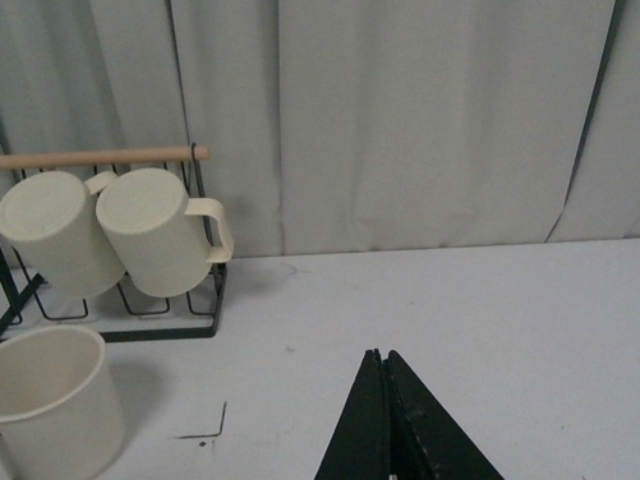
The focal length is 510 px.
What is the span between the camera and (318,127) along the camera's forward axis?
0.52 metres

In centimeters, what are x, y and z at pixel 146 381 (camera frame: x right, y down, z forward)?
(-15.7, 12.7, 45.6)

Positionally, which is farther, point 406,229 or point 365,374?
point 406,229

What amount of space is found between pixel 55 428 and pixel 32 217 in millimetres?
173

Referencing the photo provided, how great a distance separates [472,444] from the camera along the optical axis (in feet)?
0.24

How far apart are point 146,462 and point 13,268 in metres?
0.35

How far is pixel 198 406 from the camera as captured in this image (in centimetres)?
42.8

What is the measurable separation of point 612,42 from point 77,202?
20.19 inches

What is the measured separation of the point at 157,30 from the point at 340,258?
31.9 cm

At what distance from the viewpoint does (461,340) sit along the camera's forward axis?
0.49 metres

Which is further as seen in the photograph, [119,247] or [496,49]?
[496,49]

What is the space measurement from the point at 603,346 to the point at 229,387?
1.155 ft

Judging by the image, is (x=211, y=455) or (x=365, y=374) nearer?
(x=365, y=374)

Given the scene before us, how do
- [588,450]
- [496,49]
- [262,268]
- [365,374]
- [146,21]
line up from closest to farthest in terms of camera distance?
1. [365,374]
2. [588,450]
3. [146,21]
4. [496,49]
5. [262,268]

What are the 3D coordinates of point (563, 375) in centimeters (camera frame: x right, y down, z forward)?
(21.7, 12.1, 44.8)

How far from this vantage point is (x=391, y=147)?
1.777 ft

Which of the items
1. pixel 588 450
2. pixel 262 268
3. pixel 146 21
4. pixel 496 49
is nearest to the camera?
pixel 588 450

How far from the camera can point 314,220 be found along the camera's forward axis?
59.6cm

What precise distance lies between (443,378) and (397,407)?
39.5cm

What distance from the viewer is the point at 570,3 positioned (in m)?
0.46

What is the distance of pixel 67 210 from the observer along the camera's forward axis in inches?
16.02

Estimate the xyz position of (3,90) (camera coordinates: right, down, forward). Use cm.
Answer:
(-31.5, -14.9, 50.3)

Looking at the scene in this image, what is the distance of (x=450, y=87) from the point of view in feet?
1.66
